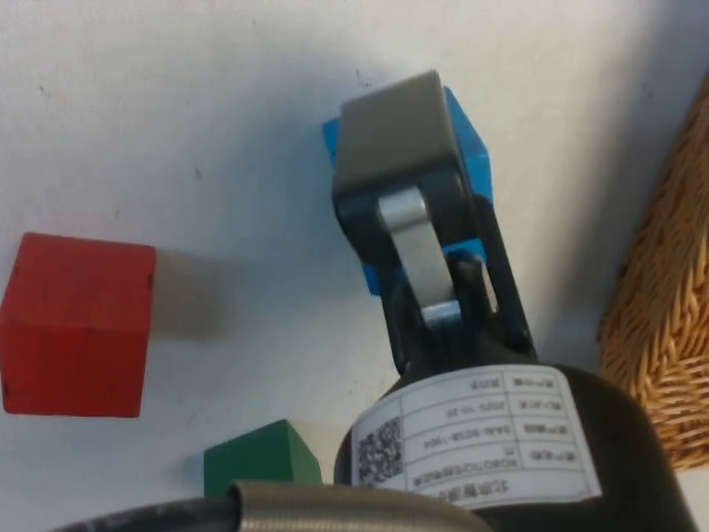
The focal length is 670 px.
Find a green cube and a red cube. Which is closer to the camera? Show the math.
Green cube: pixel (271, 453), depth ≈ 35.2 cm
Red cube: pixel (74, 310), depth ≈ 24.0 cm
Comparison: 24.0 < 35.2
Answer: red cube
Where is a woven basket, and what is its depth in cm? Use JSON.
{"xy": [656, 321], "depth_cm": 27.5}
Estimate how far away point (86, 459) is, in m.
0.357
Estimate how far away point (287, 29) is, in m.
0.231
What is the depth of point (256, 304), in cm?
30.8
